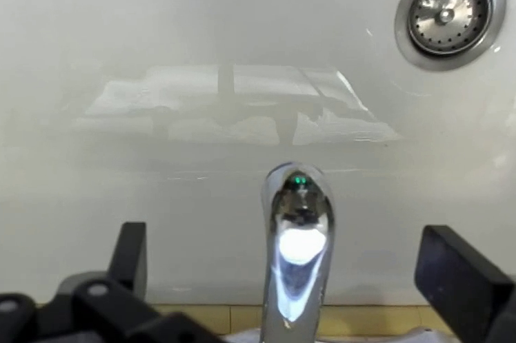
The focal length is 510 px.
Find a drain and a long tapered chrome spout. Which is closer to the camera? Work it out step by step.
Drain: pixel (452, 7), depth: about 52.9 cm
Long tapered chrome spout: pixel (301, 289), depth: about 29.8 cm
Depths: 29.8 < 52.9
Answer: long tapered chrome spout
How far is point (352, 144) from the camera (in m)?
0.587
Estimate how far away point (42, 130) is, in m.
0.585
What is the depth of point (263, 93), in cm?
56.7
